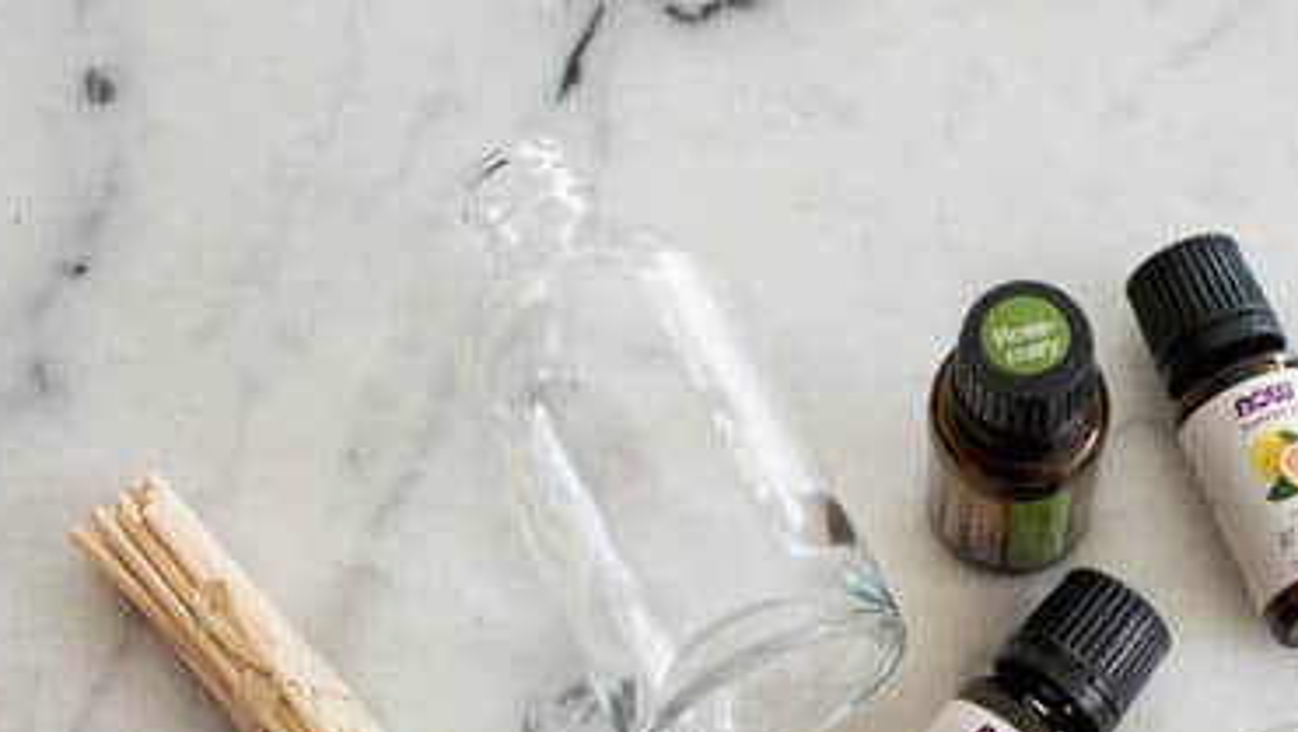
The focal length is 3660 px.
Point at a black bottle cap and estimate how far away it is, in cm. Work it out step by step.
Position in the image: (1089, 646)
Endpoints: (1019, 625), (1156, 667)
Apparent size = √((1156 − 1019)² + (667 − 625)²) = 143 px
Actual size ≈ 2.1 cm
Depth = focal length × actual size ÷ apparent size = 3660 × 2.1 ÷ 143 = 53.7 cm
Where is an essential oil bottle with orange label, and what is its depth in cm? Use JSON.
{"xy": [1264, 446], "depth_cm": 54.1}
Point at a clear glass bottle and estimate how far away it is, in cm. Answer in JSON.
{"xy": [662, 485], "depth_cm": 55.3}
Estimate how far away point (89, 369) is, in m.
0.566
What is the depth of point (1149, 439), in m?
0.566
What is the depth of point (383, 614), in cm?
56.0
